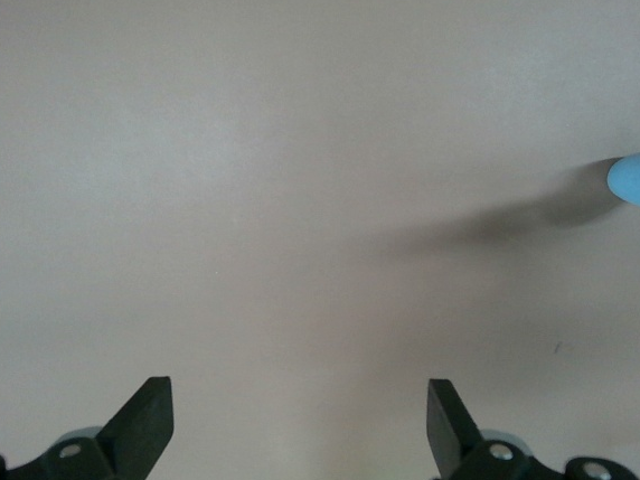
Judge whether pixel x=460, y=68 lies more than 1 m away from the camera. no
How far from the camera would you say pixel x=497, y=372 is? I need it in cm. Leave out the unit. 62
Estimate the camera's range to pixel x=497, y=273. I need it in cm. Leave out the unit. 60
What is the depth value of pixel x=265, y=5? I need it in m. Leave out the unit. 0.54
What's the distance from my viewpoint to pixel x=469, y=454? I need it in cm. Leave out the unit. 11
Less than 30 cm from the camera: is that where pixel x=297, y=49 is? no
